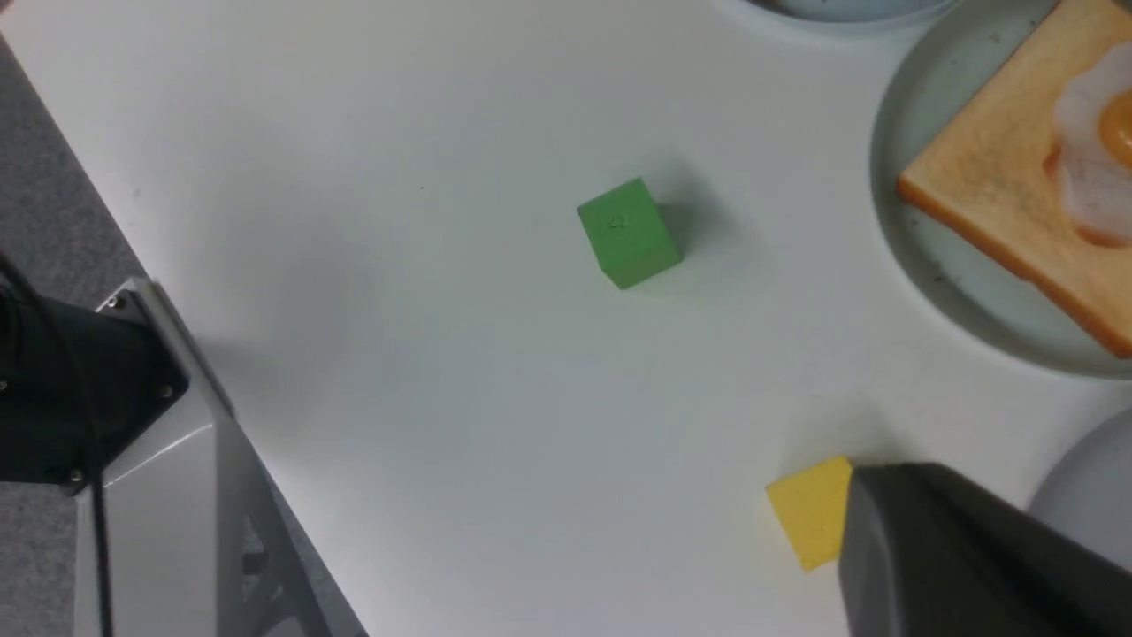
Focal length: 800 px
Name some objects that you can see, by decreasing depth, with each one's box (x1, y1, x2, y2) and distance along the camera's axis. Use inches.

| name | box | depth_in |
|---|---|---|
| green block | [578, 179, 682, 289] | 14.6 |
| gray plate | [871, 0, 1132, 378] | 14.5 |
| bread slice | [897, 0, 1132, 357] | 13.5 |
| yellow block | [766, 456, 853, 572] | 12.6 |
| gray plate | [1029, 410, 1132, 571] | 12.5 |
| fried egg | [1047, 42, 1132, 246] | 12.4 |

